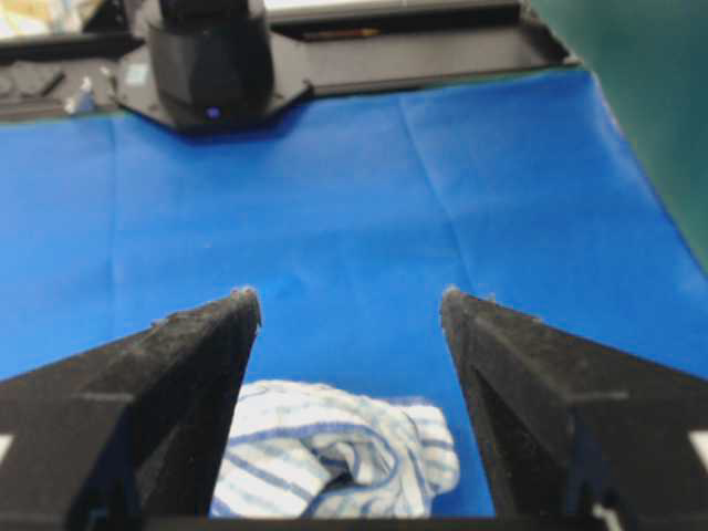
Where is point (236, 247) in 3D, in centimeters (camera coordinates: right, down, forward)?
(-9.3, -2.5, 59.0)

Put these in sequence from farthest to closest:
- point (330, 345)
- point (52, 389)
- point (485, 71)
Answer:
point (485, 71) → point (330, 345) → point (52, 389)

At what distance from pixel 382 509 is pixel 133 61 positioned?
0.585 m

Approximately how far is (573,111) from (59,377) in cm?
70.3

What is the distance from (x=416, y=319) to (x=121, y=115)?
0.394 m

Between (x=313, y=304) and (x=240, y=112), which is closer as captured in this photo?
(x=313, y=304)

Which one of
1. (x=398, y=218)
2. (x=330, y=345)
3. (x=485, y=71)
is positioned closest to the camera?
(x=330, y=345)

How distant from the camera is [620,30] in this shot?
708 millimetres

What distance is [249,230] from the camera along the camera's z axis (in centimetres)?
60.5

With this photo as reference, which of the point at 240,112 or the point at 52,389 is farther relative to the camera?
the point at 240,112

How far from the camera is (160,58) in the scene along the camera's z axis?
0.699 m

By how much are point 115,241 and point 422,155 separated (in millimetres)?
287

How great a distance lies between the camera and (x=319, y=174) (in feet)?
2.162

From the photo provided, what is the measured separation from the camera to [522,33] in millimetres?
849

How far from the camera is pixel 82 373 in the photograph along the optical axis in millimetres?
93

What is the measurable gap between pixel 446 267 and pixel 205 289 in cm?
19.0

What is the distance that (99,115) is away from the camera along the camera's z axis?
73.0 cm

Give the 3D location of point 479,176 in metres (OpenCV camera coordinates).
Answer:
(0.117, -0.092, 0.653)

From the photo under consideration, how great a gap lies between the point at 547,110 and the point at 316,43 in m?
0.279

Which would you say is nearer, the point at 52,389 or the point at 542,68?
the point at 52,389

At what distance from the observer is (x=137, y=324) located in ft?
1.736

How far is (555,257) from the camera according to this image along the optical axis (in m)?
0.580

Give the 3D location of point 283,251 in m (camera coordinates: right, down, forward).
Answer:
(-0.054, -0.021, 0.585)
